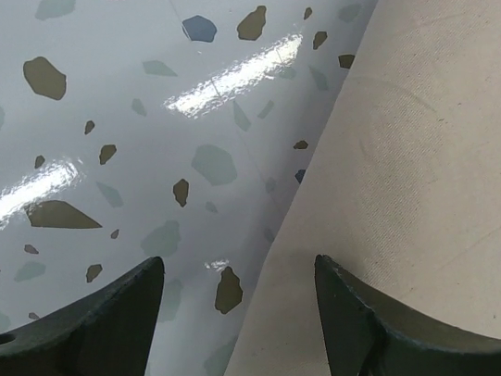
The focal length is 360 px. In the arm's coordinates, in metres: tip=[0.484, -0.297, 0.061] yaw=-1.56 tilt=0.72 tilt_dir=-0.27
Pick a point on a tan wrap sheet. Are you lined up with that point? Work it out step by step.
Tan wrap sheet: at (423, 192)
Spot straight below the gripper: (224, 235)
Error right in the picture ≈ 0.068 m
Error up in the picture ≈ 0.029 m
Picture right, in the arm's axes = (cos(yaw), sin(yaw)) = (cos(-1.56), sin(-1.56)) = (0.011, -1.000)
Picture up, in the arm's axes = (-sin(yaw), cos(yaw)) = (1.000, 0.011)
Move = error right * picture right + error up * picture up = 0.068 * (0.011, -1.000) + 0.029 * (1.000, 0.011) = (0.030, -0.068) m
New position = tip + move = (0.484, -0.297) + (0.030, -0.068) = (0.514, -0.365) m
Distance to move = sqrt(0.030^2 + (-0.068)^2) = 0.074 m
Lined up (within 0.02 m)? 0.074 >= 0.02, so no
